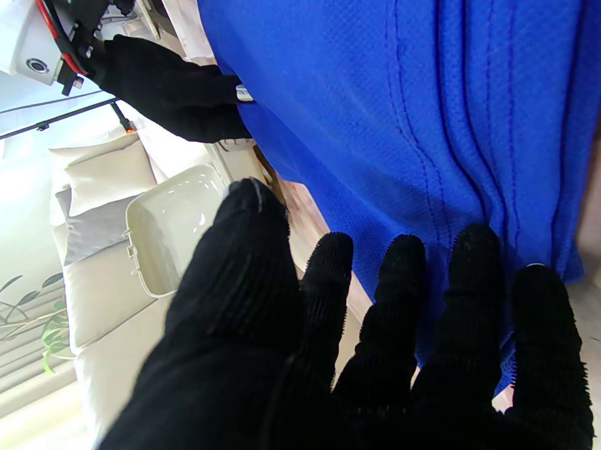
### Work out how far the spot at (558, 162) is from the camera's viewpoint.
It's 8.5 cm away.

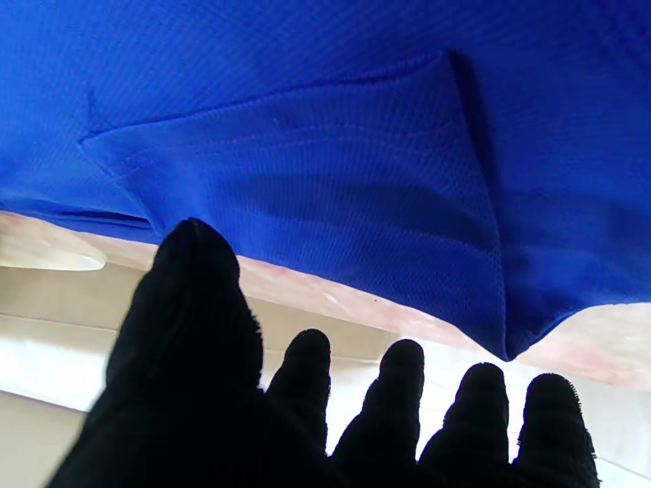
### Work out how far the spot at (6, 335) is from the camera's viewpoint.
It's 42.7 cm away.

